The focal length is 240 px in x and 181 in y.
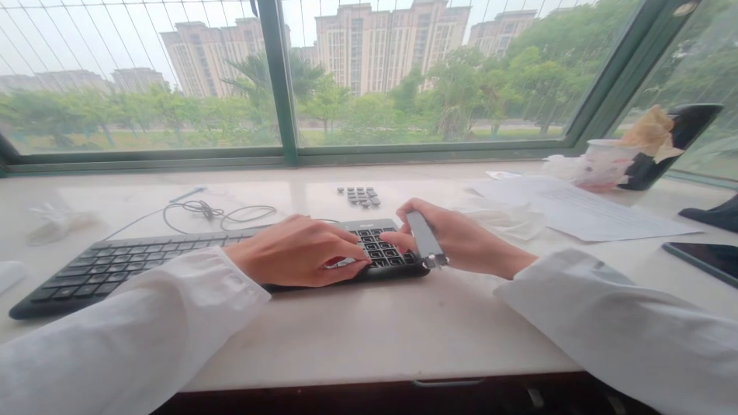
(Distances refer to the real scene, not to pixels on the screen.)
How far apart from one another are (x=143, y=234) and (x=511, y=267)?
0.469 metres

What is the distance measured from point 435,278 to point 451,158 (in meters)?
0.749

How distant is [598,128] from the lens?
2.973 feet

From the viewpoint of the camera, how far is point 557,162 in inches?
28.35

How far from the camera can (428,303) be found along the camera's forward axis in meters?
0.235

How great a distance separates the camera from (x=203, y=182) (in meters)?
0.601

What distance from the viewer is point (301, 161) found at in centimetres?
77.2

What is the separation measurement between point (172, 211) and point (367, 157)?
0.591 m

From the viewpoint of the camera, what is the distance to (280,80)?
0.629 metres

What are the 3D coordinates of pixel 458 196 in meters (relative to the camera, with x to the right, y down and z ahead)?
(0.181, -0.028, 0.538)

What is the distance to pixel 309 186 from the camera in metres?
0.591

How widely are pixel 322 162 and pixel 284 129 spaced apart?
167mm

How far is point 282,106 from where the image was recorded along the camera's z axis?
25.91 inches

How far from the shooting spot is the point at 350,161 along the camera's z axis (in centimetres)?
80.7

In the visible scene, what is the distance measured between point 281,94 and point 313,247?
0.637m

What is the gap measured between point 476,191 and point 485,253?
1.273 feet

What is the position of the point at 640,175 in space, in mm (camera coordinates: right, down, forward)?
(578, -83, 622)

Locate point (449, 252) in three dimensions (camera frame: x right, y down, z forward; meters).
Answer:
(0.072, 0.055, 0.227)
